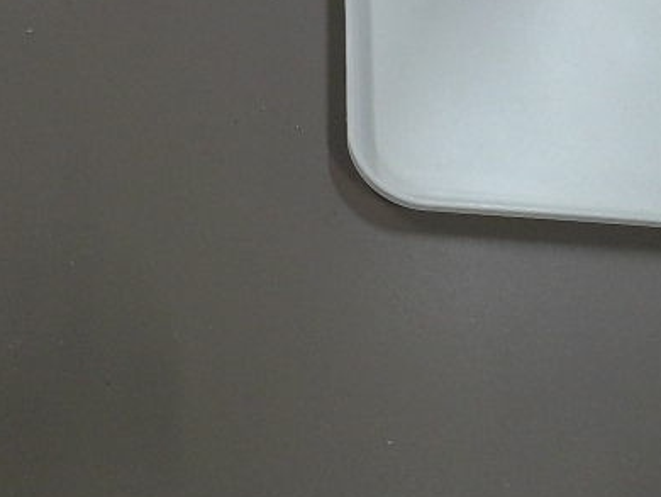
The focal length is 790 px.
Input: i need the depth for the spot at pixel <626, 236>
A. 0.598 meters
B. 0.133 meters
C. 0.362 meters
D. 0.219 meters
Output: C
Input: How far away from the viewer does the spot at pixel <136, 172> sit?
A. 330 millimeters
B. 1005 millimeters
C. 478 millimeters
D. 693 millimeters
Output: A
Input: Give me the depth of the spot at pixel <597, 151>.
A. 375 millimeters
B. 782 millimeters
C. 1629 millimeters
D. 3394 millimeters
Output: A
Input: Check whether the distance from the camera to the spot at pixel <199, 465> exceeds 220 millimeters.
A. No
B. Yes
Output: B
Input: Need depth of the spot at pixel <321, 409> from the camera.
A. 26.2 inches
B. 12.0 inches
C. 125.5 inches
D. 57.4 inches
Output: B
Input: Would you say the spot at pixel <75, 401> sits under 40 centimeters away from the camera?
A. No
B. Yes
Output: B
